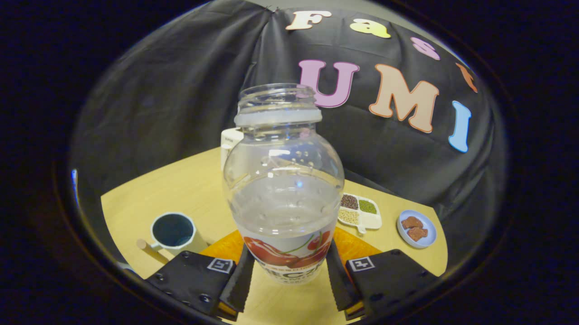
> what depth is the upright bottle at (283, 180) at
Roughly 2.6 inches from the viewpoint.
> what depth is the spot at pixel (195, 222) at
Roughly 11.1 inches from the viewpoint.
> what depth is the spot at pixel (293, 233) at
Roughly 2.6 inches from the viewpoint.
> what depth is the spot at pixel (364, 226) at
Roughly 13.1 inches from the viewpoint.
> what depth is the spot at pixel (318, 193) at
Roughly 2.7 inches from the viewpoint.
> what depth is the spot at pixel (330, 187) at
Roughly 2.9 inches from the viewpoint.
